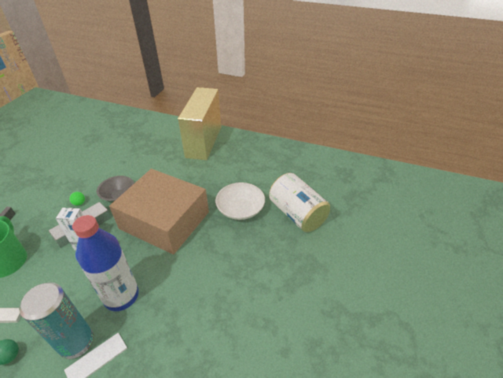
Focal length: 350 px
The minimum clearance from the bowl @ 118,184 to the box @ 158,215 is 3 centimetres.
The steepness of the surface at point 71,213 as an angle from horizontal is 1 degree.
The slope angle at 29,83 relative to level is 90 degrees.
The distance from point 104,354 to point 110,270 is 13 centimetres.
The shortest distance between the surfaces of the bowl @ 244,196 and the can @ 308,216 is 1 centimetre.
